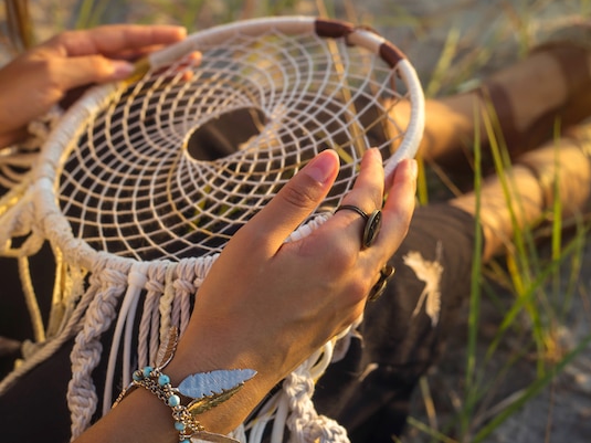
Between the white woven web near column 231, row 160 and the point at column 134, row 292, how far is it? Answer: 3.7 inches
Give the depth of the point at column 128, row 117 relative to the camera. Answer: 25.8 inches
Tell me how far into the scene the white woven web near column 231, row 160 sits, measured from the camera. Answer: 23.9 inches
What is the distance between the camera and the point at column 134, row 292? Answer: 21.8 inches
depth of the point at column 288, row 210 Answer: 20.0 inches
How far is the point at column 249, row 371 from where the picture was taken? Answer: 19.9 inches
Estimate the real-world distance between the point at column 249, row 371 and the point at column 288, row 210. Answer: 2.9 inches
